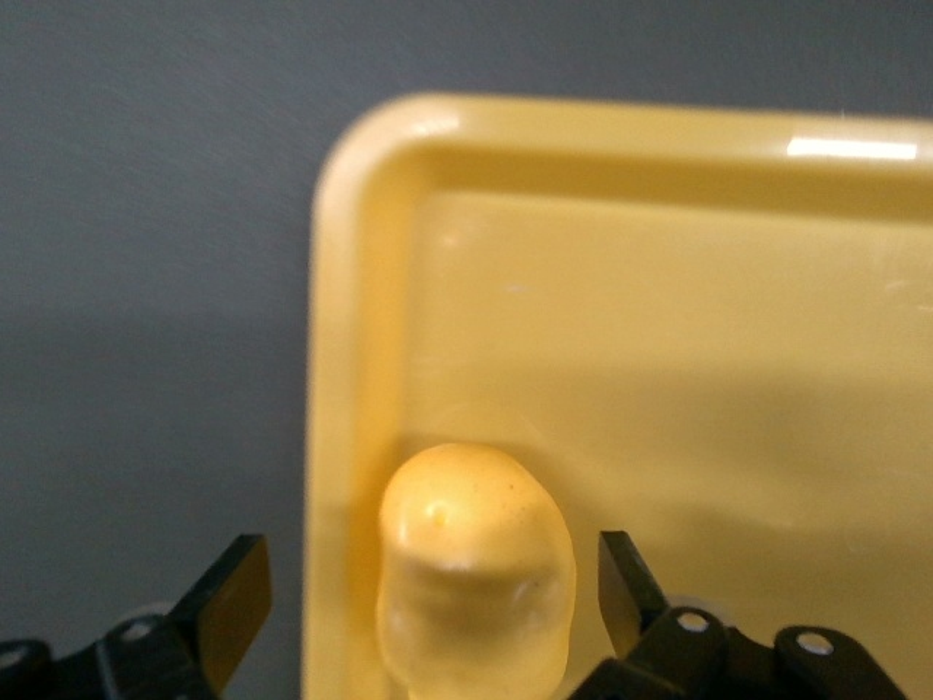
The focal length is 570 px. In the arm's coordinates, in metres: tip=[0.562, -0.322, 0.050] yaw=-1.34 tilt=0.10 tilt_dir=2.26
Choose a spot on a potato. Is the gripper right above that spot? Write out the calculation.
Potato: pixel (475, 562)
Going straight down, the gripper lands at: (438, 558)
Error right in the picture ≈ 0.011 m
Error up in the picture ≈ -0.001 m
Picture right, in the arm's axes = (cos(yaw), sin(yaw)) = (cos(-1.34), sin(-1.34)) = (0.229, -0.973)
Picture up, in the arm's axes = (-sin(yaw), cos(yaw)) = (0.973, 0.229)
Move = error right · picture right + error up · picture up = 0.011 · (0.229, -0.973) + (-0.001) · (0.973, 0.229) = (0.002, -0.011) m
New position = tip + move = (0.562, -0.322) + (0.002, -0.011) = (0.564, -0.333) m
Distance to move = √(0.002² + (-0.011)²) = 0.011 m
Lined up (within 0.02 m)? 0.011 < 0.02, so yes
